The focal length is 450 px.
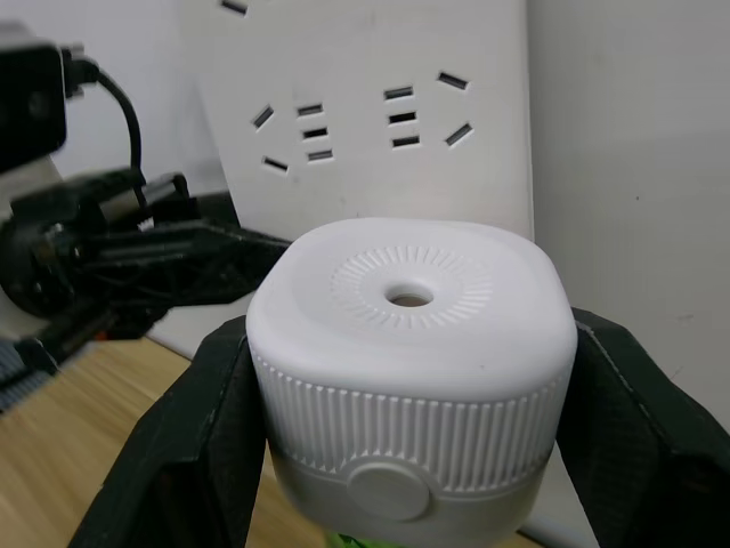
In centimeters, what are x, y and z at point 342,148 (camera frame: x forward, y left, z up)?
(11.7, 0.6, 3.2)

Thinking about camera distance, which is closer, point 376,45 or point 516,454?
point 516,454

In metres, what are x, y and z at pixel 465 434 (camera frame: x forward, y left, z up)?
(0.064, -0.015, -0.024)

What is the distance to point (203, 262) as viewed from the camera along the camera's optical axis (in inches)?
4.99

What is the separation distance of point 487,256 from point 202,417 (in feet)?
0.201

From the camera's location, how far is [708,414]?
2.41 inches

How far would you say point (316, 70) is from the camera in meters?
0.109

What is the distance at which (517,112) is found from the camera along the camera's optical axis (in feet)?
0.340

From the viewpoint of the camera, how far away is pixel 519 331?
69mm

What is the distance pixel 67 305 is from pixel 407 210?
0.115 meters

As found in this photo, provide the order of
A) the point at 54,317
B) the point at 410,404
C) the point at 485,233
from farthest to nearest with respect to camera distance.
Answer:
the point at 54,317 > the point at 485,233 > the point at 410,404

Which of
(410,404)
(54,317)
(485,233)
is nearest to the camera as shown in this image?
(410,404)

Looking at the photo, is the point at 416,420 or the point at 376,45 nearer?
the point at 416,420

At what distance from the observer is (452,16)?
0.316 ft

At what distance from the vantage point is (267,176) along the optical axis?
127mm

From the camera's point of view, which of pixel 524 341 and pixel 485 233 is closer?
pixel 524 341

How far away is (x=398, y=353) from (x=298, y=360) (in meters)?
0.015

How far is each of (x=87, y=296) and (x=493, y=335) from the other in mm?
134

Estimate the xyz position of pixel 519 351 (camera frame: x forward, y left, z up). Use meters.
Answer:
(0.065, -0.023, -0.012)

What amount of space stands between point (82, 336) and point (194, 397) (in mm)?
96

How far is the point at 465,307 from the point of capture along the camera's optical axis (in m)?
0.078

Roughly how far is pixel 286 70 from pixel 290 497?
0.097 m

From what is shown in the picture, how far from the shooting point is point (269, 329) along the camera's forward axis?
7.1 cm
